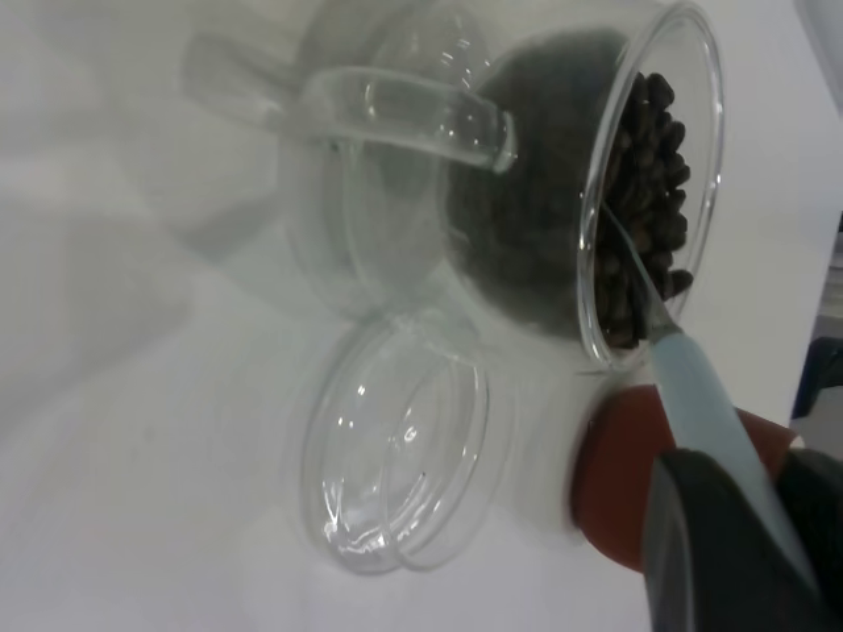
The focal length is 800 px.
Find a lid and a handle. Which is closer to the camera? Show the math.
Lid: pixel (408, 435), depth ≈ 27.1 cm
Handle: pixel (356, 104), depth ≈ 20.7 cm
Compare the depths: 20.7 < 27.1
Closer: handle
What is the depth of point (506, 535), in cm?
35.1
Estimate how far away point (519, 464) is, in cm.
34.6
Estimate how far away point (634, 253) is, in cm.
19.7
